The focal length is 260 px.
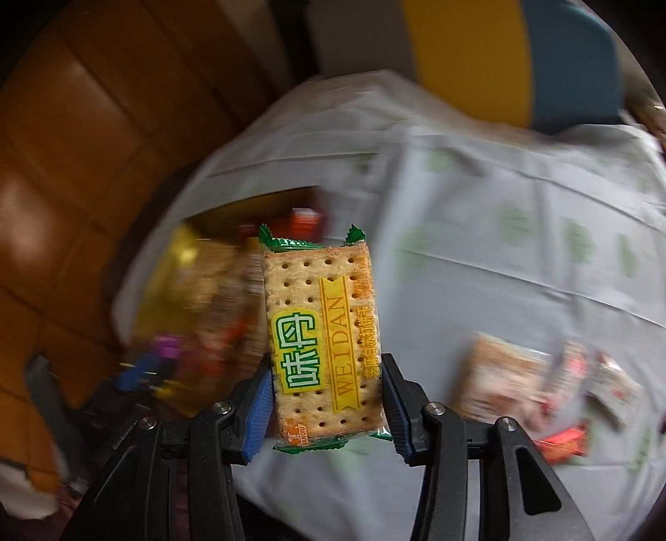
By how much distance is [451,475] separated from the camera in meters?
0.047

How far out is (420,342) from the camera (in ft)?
0.702

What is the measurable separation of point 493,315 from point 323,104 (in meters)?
0.613

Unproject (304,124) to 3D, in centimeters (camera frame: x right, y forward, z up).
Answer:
(-5.0, 47.3, 36.6)

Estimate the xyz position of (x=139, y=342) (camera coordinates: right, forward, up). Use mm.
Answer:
(-293, 315, -80)

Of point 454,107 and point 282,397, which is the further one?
point 454,107

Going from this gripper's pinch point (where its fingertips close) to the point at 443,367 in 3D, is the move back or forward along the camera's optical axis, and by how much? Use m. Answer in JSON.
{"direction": "forward", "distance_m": 0.068}

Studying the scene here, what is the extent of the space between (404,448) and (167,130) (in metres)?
1.153

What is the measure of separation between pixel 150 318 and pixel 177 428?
35.8cm

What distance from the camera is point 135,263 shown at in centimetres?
52.9

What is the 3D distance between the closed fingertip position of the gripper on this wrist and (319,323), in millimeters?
36

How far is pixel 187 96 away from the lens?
0.720 m

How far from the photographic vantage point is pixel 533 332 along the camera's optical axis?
0.177 metres

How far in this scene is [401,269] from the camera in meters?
0.250

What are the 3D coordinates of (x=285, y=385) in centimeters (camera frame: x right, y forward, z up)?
(-1.7, 9.8, -3.9)

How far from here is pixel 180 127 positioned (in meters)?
0.762

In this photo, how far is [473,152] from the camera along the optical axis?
0.920 ft

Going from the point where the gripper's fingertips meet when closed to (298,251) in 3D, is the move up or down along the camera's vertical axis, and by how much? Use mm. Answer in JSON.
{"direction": "up", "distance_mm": 53}

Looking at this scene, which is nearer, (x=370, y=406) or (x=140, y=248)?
(x=370, y=406)

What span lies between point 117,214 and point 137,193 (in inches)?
4.52

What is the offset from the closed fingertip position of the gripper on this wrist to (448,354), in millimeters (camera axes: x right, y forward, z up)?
(105, 71, -19)

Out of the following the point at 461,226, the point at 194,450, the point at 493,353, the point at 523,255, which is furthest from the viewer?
the point at 461,226

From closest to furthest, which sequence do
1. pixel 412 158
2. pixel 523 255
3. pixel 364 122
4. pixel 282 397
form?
pixel 282 397 < pixel 523 255 < pixel 412 158 < pixel 364 122

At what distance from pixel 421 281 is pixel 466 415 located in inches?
5.20

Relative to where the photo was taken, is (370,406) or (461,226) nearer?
(370,406)

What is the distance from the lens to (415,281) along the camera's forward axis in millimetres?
240

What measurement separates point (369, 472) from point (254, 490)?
5.00 inches
